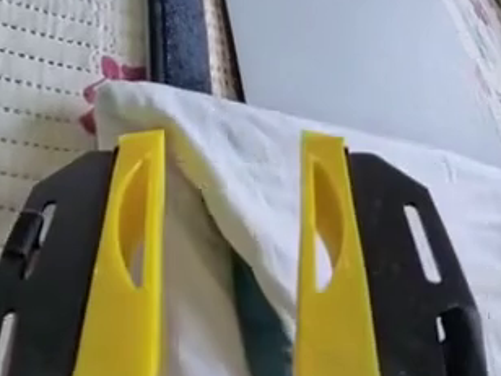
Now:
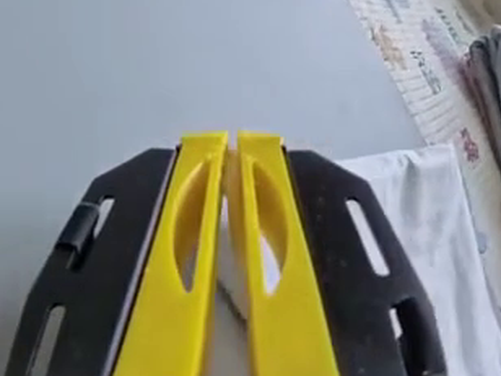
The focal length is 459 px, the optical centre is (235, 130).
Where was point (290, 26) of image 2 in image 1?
[427, 33]
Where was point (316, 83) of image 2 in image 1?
[441, 70]
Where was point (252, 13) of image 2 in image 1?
[408, 16]
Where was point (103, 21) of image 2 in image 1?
out of view
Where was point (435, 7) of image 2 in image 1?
out of view
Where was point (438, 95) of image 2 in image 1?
out of view
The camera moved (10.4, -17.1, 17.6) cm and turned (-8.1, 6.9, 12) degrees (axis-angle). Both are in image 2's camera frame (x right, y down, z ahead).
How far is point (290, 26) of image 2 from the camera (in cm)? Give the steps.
Same point in image 1: (427, 33)
Lens distortion: too large to triangulate
Depth by eye ≈ 44.0 cm
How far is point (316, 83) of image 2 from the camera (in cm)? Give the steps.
Same point in image 1: (441, 70)
Lens distortion: too large to triangulate
Depth by eye ≈ 41.9 cm
